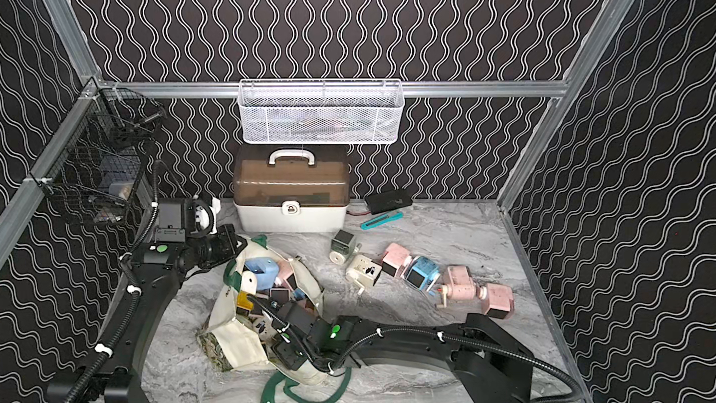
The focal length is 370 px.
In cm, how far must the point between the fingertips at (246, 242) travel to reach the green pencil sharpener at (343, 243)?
29.9
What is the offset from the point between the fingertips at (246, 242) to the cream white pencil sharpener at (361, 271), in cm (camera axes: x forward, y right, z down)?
17.6, 28.3, 7.8
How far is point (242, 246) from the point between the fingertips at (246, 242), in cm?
2.8
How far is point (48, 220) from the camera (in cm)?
78.7
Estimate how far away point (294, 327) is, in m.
0.65
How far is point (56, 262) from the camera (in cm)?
80.9
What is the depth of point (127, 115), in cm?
101.9
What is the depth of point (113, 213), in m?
0.78
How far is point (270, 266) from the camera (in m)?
0.91
